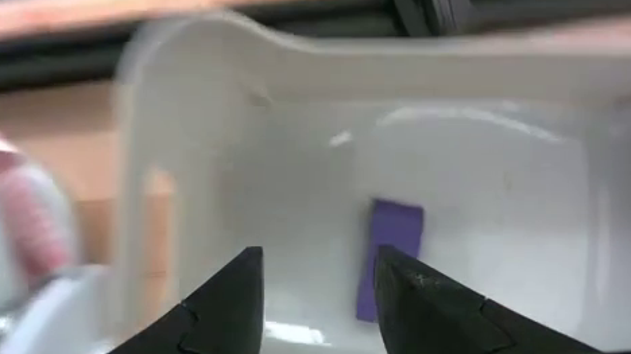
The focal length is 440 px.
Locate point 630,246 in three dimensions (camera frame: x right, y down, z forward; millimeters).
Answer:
(124, 28, 181)

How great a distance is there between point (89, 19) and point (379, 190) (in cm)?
14.1

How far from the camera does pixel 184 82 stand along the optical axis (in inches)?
5.03

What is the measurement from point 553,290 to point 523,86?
8.3 cm

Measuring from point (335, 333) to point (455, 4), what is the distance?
0.134 meters

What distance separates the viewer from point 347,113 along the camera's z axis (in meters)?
0.181

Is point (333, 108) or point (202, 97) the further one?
point (333, 108)

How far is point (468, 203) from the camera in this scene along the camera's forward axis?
18.2 centimetres

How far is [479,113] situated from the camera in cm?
18.2

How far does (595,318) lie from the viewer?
181mm

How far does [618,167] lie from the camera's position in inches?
7.13

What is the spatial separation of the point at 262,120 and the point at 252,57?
4.5cm

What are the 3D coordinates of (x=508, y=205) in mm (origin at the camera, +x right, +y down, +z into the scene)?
(78, 12, 182)

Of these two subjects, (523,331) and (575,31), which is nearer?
(523,331)

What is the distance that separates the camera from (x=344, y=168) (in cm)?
18.2

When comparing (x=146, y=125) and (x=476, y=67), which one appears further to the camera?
(x=476, y=67)

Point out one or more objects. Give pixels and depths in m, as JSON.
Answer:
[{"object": "white bin", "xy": [422, 131], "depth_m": 0.182}]

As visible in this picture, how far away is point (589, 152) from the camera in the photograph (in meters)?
0.182
